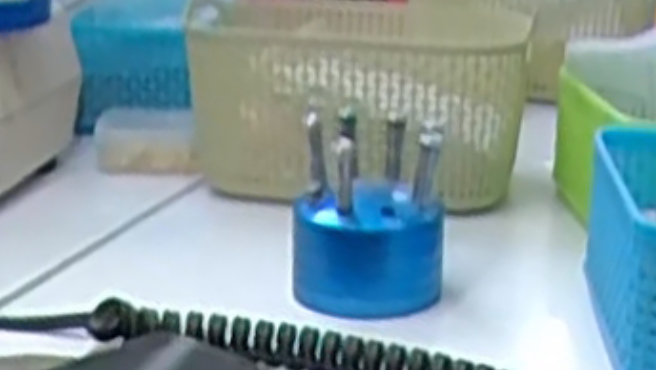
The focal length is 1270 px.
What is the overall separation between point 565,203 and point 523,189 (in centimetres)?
2.2

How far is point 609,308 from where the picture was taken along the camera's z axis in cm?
43.7

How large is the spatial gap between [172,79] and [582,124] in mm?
230

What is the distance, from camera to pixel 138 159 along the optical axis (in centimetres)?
66.6

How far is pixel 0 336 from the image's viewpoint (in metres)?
0.464

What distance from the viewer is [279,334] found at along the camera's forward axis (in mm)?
438

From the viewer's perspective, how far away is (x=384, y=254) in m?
0.476

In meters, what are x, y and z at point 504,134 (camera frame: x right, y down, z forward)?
(0.083, -0.024, 0.600)

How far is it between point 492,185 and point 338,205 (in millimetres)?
150

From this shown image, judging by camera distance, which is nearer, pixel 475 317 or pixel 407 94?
pixel 475 317

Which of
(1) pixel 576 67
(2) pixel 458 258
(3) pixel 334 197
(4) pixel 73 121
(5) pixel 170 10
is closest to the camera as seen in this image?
(3) pixel 334 197

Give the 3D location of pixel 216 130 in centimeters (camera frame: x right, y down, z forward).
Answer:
(-5.4, -2.7, 63.8)

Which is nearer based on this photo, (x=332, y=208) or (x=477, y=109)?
(x=332, y=208)

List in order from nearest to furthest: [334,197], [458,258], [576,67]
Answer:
[334,197] → [458,258] → [576,67]

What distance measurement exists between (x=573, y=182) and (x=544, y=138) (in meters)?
0.172

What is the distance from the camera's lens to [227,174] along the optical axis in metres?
0.629

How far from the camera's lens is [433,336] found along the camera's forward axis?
0.485 m

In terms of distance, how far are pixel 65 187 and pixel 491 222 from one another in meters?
0.217

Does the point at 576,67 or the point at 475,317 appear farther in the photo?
the point at 576,67

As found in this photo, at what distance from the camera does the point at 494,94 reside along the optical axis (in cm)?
58.1

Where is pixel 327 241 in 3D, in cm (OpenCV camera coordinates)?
(0.0, 2.1, 48.0)

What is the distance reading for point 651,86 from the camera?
0.622 meters

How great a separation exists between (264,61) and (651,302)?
0.841 feet
